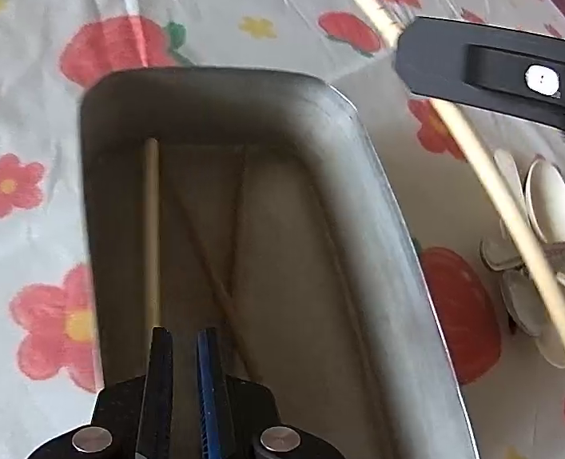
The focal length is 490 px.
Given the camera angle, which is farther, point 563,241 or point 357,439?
point 563,241

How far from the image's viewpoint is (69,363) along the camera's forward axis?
0.174 m

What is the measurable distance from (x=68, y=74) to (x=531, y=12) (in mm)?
578

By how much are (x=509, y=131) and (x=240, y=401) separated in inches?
13.66

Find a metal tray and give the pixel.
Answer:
(379, 189)

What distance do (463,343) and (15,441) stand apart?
21.7 cm

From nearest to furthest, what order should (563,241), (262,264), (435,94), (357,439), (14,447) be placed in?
(435,94)
(14,447)
(357,439)
(262,264)
(563,241)

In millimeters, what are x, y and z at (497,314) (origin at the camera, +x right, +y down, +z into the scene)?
(126, 48, 263)

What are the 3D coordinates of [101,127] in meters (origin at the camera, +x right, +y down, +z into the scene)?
(-0.075, -0.043, 0.194)

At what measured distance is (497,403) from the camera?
234 mm

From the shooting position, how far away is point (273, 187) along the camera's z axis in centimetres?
24.9

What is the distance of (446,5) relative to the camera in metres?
0.441

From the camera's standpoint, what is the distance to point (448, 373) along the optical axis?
0.168 metres

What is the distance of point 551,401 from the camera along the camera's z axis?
24.8 centimetres

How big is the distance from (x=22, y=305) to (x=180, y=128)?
109 millimetres

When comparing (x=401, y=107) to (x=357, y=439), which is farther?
(x=401, y=107)

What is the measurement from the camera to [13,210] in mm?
196

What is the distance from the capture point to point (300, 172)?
10.19 inches
